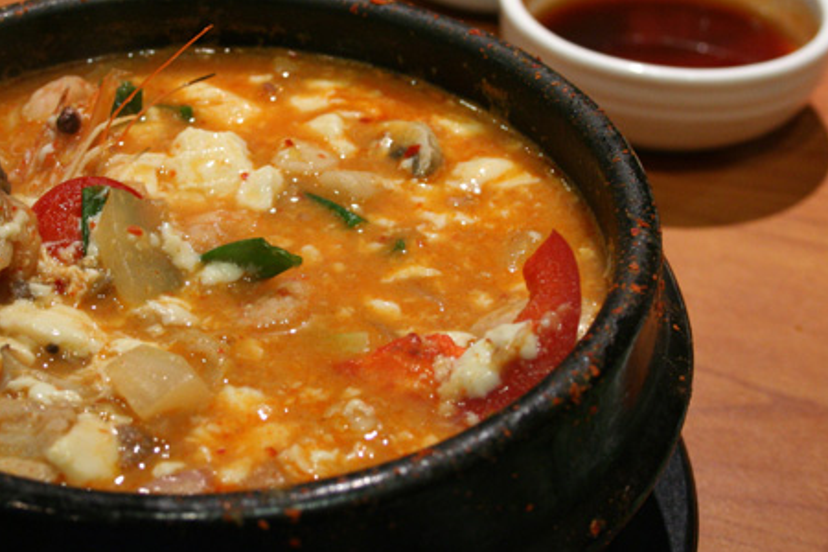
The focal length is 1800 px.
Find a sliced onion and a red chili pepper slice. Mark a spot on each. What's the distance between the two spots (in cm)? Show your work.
Sliced onion: pixel (133, 249), depth ≈ 33.0 cm
Red chili pepper slice: pixel (545, 322), depth ≈ 30.7 cm
Difference in the image plane ≈ 7.3 cm
Depth difference = 33.0 − 30.7 = 2.3 cm
Straight-line distance = √(difference in the image plane² + depth difference²) = √(7.3² + 2.3²) = 7.7 cm
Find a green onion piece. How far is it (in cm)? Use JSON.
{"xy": [253, 256], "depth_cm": 33.2}
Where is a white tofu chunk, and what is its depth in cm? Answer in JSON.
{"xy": [50, 328], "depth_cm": 31.6}
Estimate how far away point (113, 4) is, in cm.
37.9
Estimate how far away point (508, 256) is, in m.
0.340
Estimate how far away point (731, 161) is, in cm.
45.5
